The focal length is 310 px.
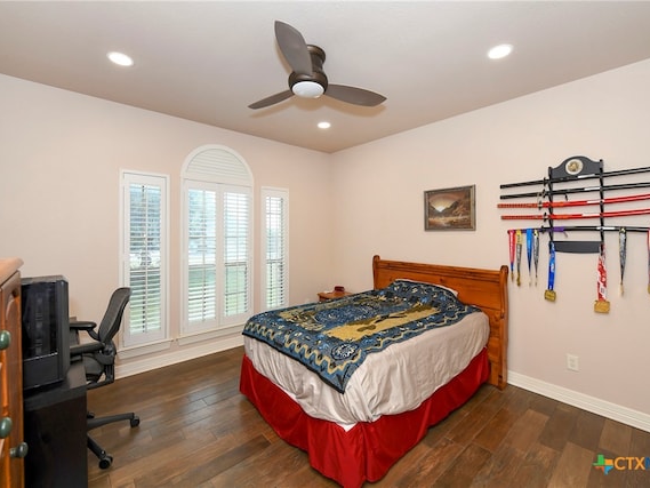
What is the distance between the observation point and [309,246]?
4754 millimetres

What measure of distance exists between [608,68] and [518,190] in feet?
3.58

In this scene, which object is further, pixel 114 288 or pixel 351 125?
pixel 351 125

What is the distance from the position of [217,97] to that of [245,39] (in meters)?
1.02

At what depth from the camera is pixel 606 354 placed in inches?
99.6

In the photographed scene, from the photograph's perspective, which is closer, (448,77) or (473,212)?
(448,77)

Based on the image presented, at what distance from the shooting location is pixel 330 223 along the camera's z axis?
5047 mm

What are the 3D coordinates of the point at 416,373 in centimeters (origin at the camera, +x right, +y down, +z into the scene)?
(63, 88, 213)

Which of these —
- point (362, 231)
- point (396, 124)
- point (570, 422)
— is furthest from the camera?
point (362, 231)

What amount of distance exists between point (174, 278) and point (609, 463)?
3960 mm

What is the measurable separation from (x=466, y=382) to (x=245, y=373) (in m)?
1.93

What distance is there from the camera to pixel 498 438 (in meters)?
2.22

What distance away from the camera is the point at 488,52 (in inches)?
88.5

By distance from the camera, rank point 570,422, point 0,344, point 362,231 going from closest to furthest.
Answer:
point 0,344
point 570,422
point 362,231

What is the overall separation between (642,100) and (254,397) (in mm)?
3835

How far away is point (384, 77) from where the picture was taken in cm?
259

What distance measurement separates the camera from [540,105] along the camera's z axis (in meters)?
2.84

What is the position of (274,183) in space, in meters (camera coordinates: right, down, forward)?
(-0.70, -0.85, 4.35)

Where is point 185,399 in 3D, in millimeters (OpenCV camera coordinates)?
(-1241, 1382, 2774)

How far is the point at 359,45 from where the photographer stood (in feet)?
7.09

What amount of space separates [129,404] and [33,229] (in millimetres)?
1740

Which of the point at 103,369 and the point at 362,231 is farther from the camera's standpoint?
the point at 362,231

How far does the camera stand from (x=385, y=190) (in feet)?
13.9
